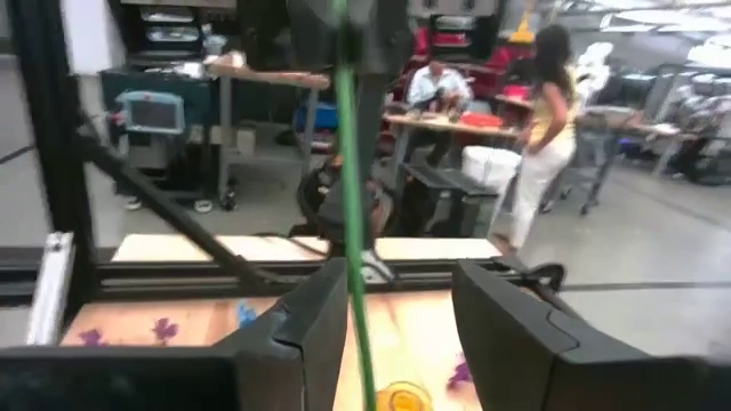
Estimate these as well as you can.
pixel column 639, row 147 depth estimate - 5.26 meters.
lens-to-pixel column 592, row 244 distance - 3.13 meters.
farther of pixel column 548, row 246 and pixel column 708, row 25 - Pixel column 708, row 25.
